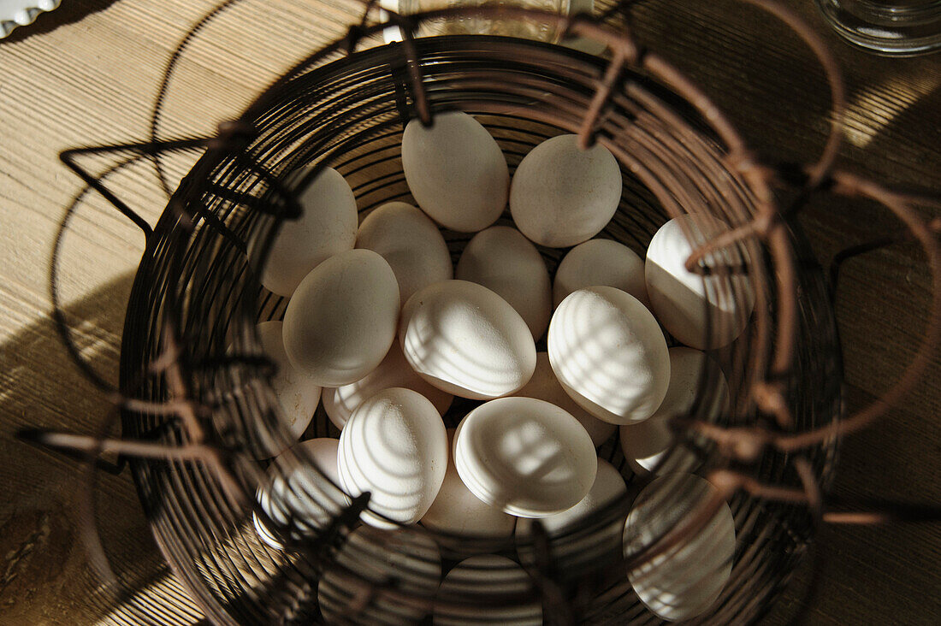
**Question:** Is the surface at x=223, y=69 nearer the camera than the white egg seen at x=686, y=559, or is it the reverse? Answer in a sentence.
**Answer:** It's the white egg seen at x=686, y=559.

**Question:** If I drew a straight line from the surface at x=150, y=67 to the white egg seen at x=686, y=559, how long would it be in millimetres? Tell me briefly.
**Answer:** Roughly 345 millimeters.

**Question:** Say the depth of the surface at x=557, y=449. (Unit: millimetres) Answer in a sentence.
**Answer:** The surface at x=557, y=449 sits about 324 millimeters away.

